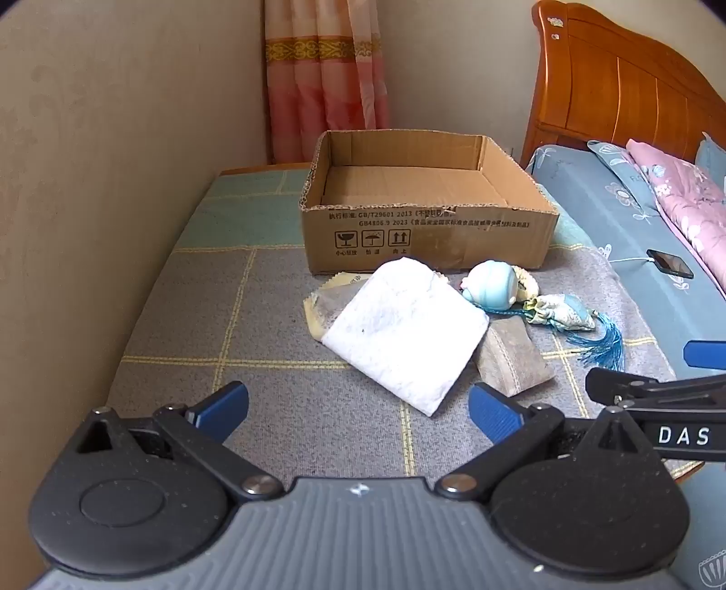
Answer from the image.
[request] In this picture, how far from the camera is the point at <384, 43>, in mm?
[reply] About 972 mm from the camera.
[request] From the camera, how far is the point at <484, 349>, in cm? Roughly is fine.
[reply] Estimated at 26 cm.
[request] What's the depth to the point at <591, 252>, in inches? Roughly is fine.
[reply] Close to 15 in.
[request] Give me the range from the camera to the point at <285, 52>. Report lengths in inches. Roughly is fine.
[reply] The camera is 27 in from the point at <285, 52>.
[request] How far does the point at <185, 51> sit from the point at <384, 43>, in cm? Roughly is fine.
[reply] It comes to 93 cm.
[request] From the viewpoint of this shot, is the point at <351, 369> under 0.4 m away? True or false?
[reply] True
